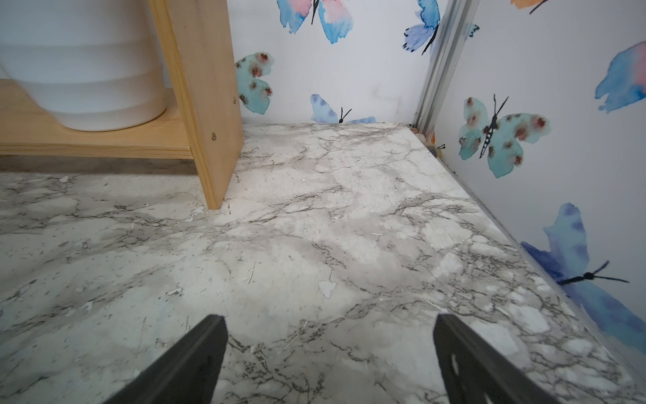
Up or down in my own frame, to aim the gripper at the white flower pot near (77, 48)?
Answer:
up
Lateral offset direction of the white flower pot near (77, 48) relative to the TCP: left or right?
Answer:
left
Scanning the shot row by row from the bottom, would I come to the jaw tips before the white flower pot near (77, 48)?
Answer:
yes
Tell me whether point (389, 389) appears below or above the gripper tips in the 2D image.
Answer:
below
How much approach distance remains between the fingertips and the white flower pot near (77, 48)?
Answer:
128 mm
